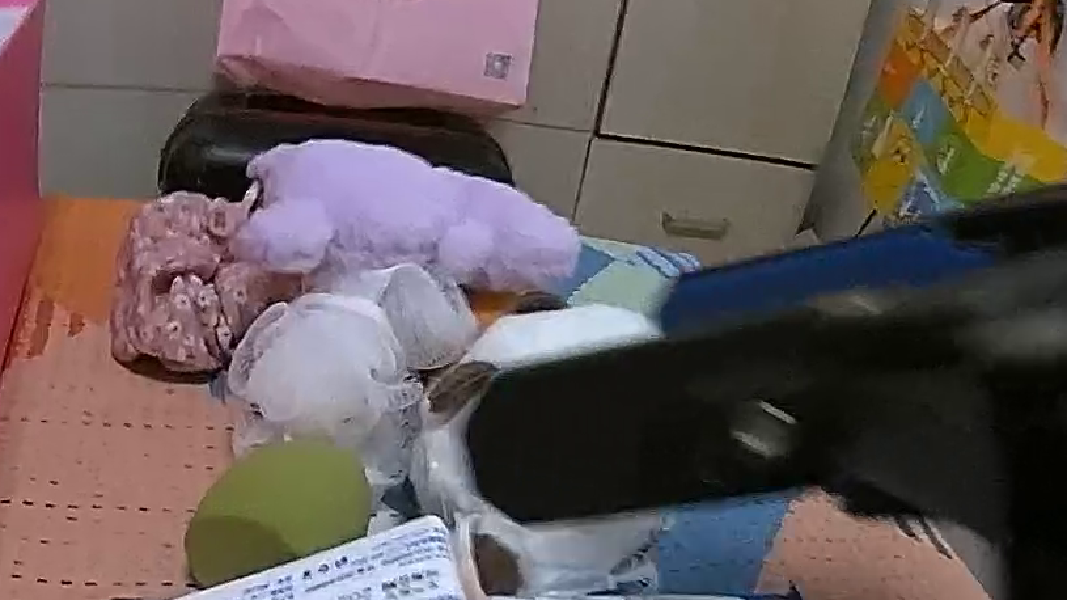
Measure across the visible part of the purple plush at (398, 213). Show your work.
Actual size ≈ 9.9 cm
Endpoints: (259, 202), (573, 227)
Apparent size = √((573 - 259)² + (227 - 202)²) = 315 px
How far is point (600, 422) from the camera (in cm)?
10.3
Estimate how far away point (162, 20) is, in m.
0.991
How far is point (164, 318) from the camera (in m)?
0.308
